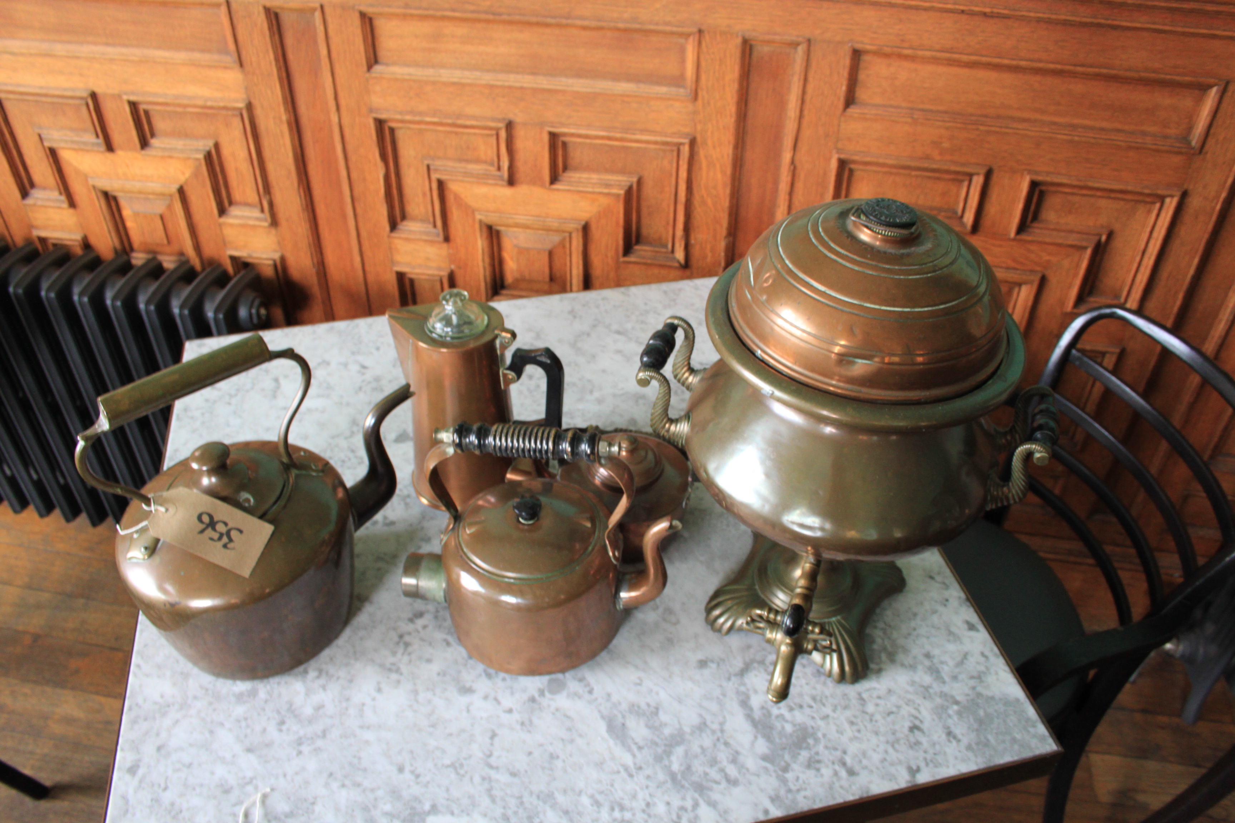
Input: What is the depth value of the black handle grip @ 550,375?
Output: 98.1 cm.
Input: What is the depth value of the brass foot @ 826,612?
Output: 93.6 cm.
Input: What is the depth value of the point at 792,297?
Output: 74.4 cm.
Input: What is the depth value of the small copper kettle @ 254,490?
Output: 84.3 cm.
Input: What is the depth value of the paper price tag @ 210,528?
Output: 81.5 cm.
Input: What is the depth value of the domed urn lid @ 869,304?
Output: 72.2 cm.
